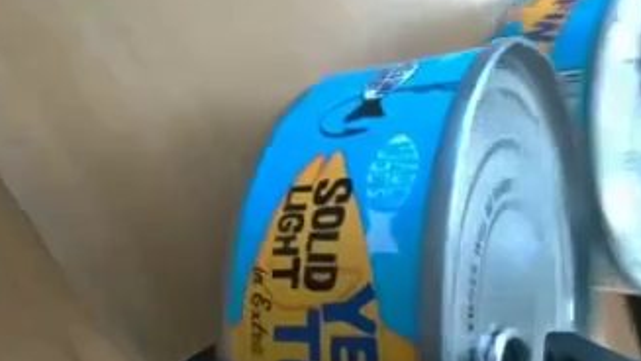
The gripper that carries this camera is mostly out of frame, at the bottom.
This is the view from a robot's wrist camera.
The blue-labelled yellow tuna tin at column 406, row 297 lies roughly 3.9 cm from the fingertips.
